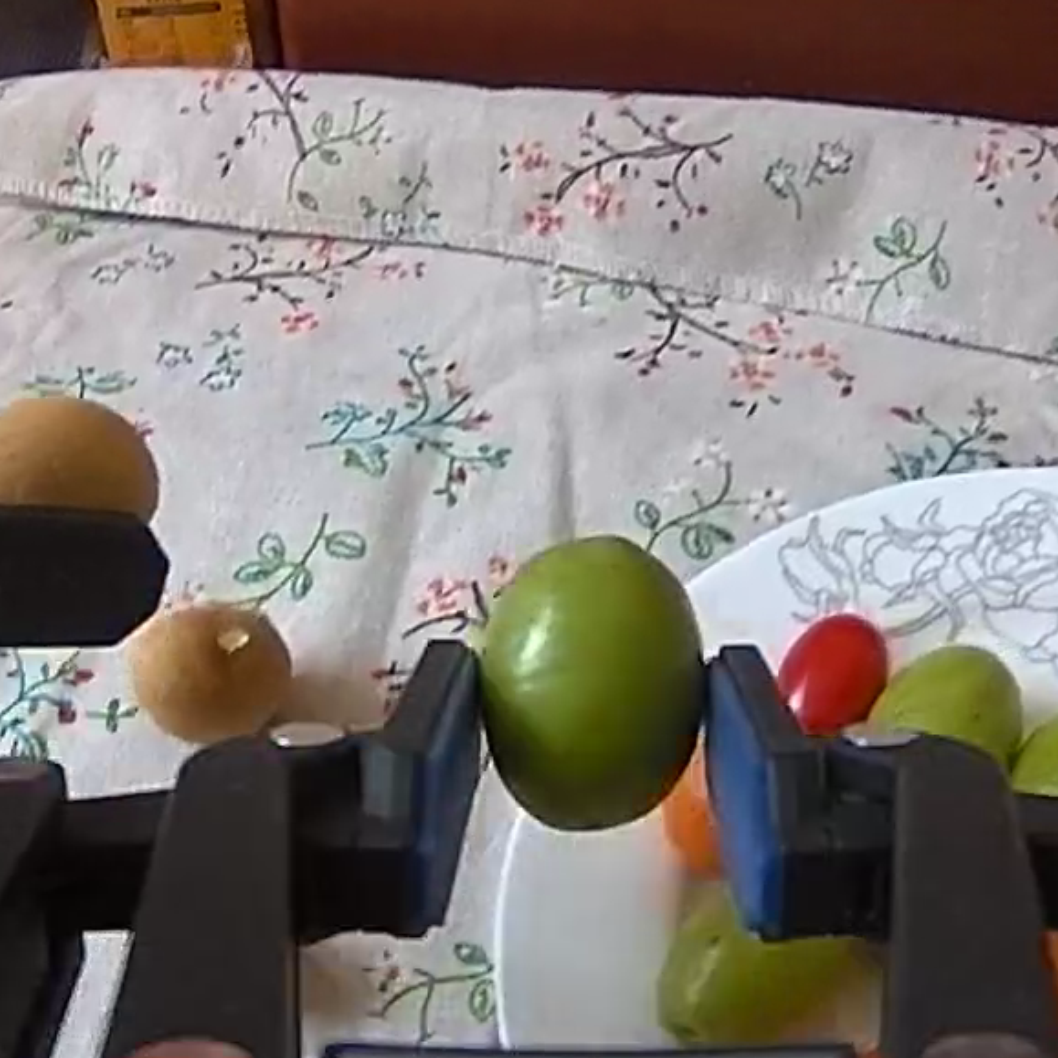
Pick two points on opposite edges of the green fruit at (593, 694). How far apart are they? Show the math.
Real size ~ 3.0 cm
Opposite edges: (583, 539), (602, 827)
Apparent size = sqrt((602 - 583)**2 + (827 - 539)**2) = 289 px
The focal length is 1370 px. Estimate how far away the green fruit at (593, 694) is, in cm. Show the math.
Distance from the camera = focal length * real size / apparent size = 1370 * 3.0 / 289 = 14.2 cm
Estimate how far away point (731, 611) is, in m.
0.267
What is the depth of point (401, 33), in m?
0.402
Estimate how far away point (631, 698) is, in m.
0.133
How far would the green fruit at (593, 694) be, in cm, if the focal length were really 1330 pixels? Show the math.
Distance from the camera = focal length * real size / apparent size = 1330 * 3.0 / 289 = 13.8 cm
